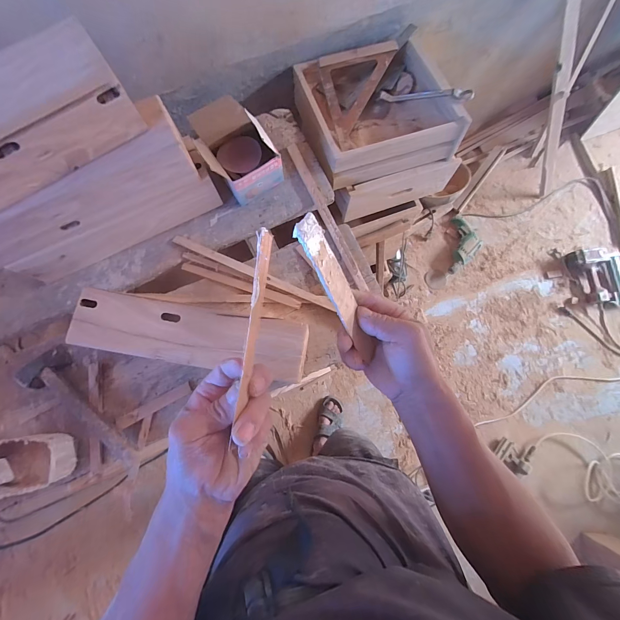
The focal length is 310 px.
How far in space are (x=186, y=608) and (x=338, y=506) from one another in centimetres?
16.4

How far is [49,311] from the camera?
0.750 meters

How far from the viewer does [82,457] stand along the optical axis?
0.680 meters

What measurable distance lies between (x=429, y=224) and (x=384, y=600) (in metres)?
1.484

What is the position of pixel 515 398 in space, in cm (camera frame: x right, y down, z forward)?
(88.5, 37.9, 134.1)

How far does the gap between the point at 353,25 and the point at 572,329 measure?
142.4 centimetres

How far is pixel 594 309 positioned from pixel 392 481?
4.586 ft

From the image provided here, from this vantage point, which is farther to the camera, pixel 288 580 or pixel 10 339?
pixel 10 339

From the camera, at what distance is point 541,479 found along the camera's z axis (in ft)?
4.134

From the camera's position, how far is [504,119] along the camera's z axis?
1500mm

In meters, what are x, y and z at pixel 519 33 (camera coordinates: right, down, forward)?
(0.737, -0.970, 1.096)

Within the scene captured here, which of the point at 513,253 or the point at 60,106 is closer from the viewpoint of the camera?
the point at 60,106

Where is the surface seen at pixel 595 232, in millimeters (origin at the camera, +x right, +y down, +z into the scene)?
(1295, -353, 1417)

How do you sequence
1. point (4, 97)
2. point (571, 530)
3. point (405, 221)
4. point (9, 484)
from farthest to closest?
point (571, 530) → point (405, 221) → point (9, 484) → point (4, 97)

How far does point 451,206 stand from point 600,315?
2.578ft

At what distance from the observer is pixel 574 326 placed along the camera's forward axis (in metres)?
1.358

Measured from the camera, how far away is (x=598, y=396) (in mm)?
1298

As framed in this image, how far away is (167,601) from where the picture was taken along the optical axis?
256mm

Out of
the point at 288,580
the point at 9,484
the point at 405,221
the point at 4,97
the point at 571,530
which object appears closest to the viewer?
the point at 288,580

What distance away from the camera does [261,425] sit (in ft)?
0.883

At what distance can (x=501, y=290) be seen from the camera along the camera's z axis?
1.435 m

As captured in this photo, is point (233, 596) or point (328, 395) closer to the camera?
point (233, 596)

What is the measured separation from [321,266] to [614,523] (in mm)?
1716
